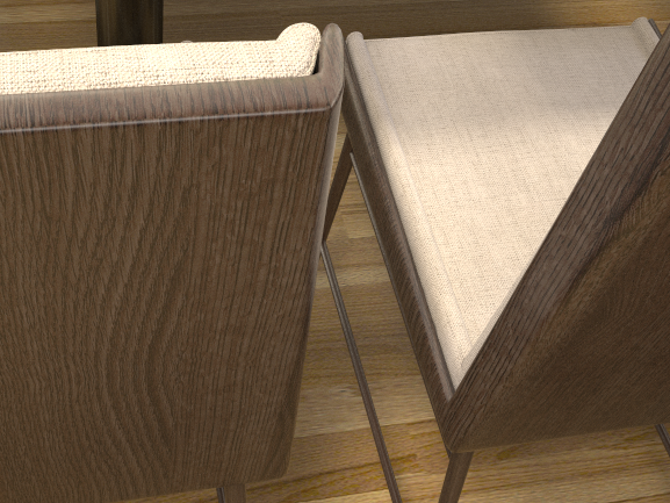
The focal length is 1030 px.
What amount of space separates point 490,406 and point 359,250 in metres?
0.77

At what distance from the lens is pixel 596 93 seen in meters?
1.18

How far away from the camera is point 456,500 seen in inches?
41.5

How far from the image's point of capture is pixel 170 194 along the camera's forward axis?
514 mm

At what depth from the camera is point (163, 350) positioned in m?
0.65

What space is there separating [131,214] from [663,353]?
50 cm

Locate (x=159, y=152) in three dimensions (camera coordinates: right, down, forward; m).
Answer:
(-0.08, -0.05, 0.48)

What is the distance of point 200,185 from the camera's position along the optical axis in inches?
20.2

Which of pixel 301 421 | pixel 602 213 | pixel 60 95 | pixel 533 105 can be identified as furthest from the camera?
pixel 301 421

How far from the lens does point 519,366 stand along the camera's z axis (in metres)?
0.81

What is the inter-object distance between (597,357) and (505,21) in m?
1.34

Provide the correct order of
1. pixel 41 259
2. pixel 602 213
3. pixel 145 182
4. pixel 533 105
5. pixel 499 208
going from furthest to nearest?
pixel 533 105, pixel 499 208, pixel 602 213, pixel 41 259, pixel 145 182

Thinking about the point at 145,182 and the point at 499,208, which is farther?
the point at 499,208

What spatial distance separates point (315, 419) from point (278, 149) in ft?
3.13

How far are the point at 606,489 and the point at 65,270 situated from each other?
1.05m

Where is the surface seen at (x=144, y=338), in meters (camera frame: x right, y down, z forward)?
(-0.12, 0.05, 0.63)

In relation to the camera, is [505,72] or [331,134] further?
[505,72]

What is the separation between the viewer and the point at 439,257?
3.29 feet

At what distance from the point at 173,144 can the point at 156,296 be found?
0.46 ft

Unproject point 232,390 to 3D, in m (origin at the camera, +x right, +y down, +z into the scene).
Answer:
(-0.07, 0.10, 0.73)

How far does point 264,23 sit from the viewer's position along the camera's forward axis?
1.94m

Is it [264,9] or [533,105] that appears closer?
[533,105]

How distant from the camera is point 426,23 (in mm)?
2003
